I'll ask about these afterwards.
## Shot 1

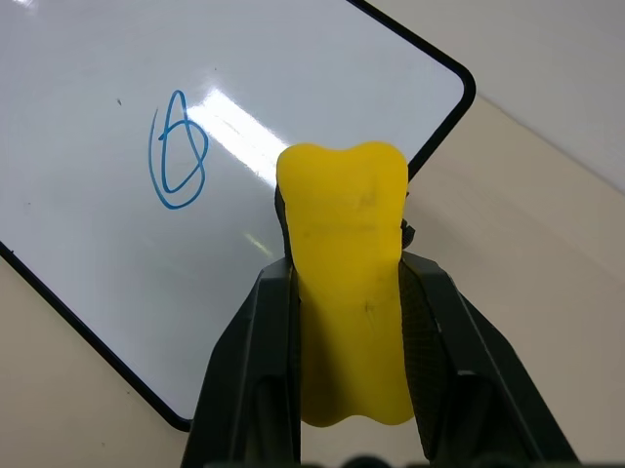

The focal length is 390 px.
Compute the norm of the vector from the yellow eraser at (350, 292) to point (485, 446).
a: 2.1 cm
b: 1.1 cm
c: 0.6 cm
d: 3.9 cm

d

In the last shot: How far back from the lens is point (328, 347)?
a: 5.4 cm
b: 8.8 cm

b

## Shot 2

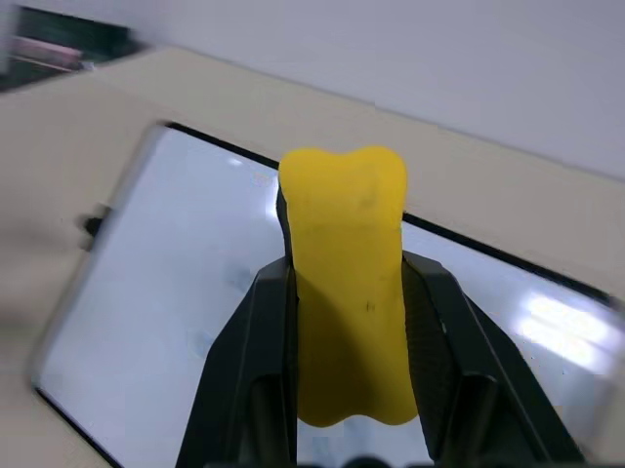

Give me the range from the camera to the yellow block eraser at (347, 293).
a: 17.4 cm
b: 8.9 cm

b

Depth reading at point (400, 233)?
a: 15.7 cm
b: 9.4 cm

b

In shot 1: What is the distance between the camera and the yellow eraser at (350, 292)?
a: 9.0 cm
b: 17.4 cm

a

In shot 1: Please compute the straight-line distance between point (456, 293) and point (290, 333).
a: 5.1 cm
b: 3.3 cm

b

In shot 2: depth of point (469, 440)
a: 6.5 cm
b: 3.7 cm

a

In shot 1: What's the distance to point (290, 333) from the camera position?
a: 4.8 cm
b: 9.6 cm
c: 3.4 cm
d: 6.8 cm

d

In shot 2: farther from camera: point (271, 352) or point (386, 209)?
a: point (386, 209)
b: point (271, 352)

a

